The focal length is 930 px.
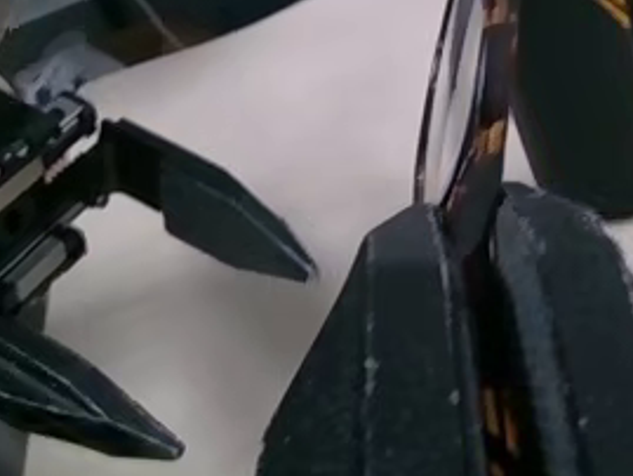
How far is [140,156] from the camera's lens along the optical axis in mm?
267

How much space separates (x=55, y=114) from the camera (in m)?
0.254

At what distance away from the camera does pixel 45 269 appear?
0.853 feet

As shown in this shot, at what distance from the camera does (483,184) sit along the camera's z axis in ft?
0.280

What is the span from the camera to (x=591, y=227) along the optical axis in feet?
0.255

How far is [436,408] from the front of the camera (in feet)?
0.206

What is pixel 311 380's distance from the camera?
2.74 inches

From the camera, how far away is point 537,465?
0.208 feet

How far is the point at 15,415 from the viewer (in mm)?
218
